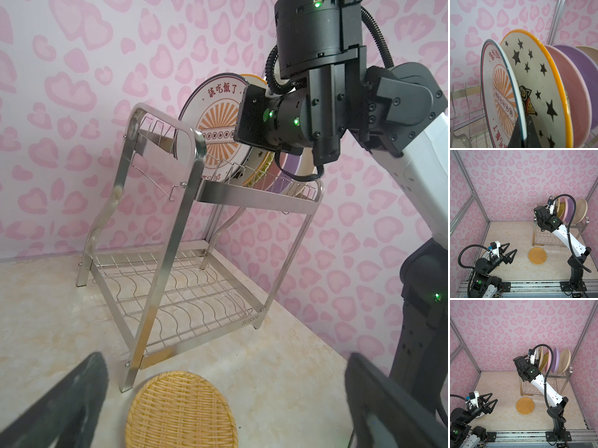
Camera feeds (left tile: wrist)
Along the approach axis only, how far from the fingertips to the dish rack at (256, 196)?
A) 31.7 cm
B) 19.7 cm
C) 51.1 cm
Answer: A)
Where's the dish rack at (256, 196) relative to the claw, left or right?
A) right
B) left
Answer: A)
